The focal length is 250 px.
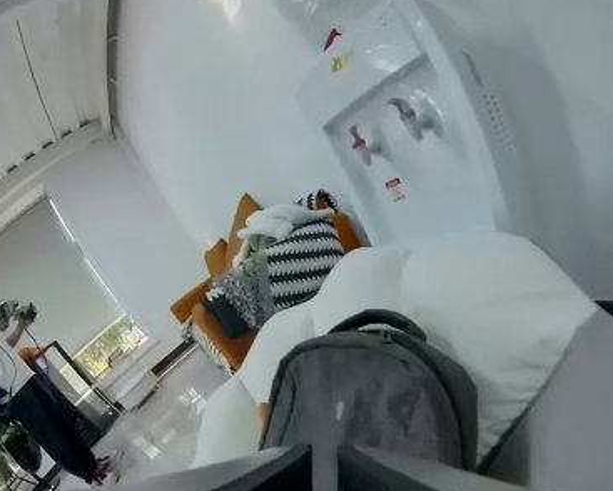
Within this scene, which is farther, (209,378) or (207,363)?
(207,363)

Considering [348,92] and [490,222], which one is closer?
[490,222]

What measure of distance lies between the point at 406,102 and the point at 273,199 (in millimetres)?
1001

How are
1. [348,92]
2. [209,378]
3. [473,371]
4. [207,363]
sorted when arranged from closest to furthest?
[473,371], [348,92], [209,378], [207,363]

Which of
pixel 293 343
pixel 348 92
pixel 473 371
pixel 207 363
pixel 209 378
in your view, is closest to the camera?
pixel 473 371

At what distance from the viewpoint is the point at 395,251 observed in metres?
0.368

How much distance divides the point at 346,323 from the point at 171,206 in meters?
2.900

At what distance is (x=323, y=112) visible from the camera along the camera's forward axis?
484 millimetres

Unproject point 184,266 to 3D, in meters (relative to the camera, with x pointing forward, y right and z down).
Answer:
(2.767, -1.378, 0.188)

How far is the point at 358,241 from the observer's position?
99.3 centimetres

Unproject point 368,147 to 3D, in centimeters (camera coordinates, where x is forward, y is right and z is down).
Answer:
(46.0, 10.8, -18.1)

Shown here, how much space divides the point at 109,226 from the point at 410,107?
10.225ft

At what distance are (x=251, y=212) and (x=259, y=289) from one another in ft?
2.449

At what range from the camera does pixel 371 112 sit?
42.0 cm

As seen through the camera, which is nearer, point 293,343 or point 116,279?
point 293,343

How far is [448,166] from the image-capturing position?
37.9 centimetres

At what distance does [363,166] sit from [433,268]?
0.903 ft

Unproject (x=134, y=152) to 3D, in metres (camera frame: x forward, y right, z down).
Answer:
(2.733, -1.963, -1.157)

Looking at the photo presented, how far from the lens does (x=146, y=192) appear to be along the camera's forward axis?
8.929ft

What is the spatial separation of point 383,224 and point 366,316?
0.925ft

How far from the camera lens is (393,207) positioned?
500 millimetres

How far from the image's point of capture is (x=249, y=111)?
110.5 centimetres

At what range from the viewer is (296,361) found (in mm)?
312
